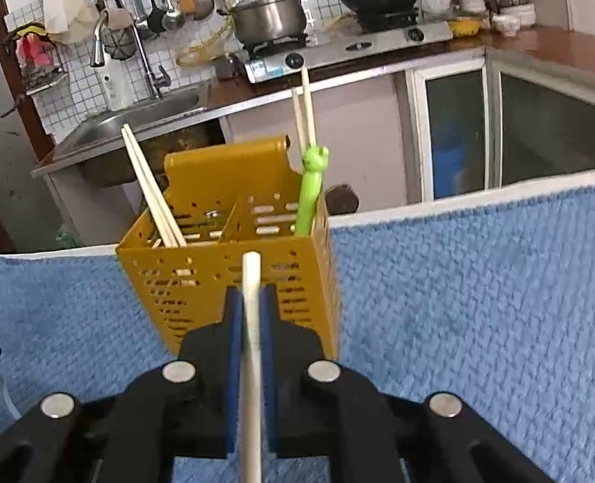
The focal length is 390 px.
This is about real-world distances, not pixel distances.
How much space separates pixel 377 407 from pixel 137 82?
1651mm

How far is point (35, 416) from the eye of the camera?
0.195 ft

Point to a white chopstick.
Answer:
[252, 413]

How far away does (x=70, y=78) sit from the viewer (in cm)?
136.2

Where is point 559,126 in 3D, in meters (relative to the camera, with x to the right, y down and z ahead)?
(0.784, -0.302, 0.937)

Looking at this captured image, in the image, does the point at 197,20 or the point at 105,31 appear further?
the point at 197,20

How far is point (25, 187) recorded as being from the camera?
1.603 metres

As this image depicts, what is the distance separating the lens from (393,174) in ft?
4.493

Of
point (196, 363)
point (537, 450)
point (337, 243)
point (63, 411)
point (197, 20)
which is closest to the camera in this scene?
point (63, 411)

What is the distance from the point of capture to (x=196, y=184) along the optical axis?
0.318 meters

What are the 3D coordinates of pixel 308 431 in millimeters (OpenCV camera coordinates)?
(3, 38, 72)

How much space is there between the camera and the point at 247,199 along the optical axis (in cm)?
32.2

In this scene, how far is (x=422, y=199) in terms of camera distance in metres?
1.364

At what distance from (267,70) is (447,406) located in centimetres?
113.4

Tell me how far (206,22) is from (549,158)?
1355 mm

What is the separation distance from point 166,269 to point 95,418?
0.710 feet

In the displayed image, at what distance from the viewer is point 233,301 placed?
11.4cm
